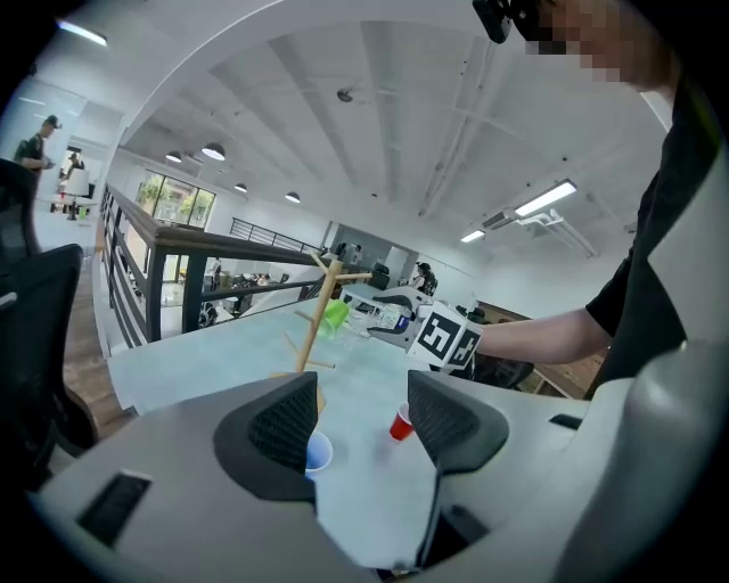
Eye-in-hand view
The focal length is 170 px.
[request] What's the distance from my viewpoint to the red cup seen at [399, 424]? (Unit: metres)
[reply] 0.35 m
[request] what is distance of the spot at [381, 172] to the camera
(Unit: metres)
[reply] 4.14 m
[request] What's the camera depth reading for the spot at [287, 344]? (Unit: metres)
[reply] 0.56 m
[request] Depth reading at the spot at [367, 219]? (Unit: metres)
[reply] 5.63 m
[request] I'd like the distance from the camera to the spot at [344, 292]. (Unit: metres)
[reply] 2.18 m
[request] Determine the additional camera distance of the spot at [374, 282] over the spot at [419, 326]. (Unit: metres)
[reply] 3.76 m
